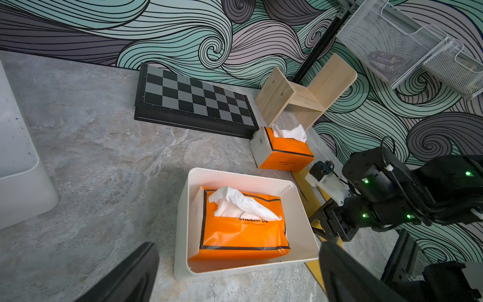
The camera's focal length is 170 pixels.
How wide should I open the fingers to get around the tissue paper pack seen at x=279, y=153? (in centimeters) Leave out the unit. 8.8
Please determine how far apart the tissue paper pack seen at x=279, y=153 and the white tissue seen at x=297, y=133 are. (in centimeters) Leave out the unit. 9.1
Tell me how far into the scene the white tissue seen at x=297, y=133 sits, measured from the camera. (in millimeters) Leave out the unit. 466
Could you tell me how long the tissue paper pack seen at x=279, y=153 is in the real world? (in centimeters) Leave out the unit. 18.0
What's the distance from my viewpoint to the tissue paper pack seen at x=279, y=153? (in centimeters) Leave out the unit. 42.3
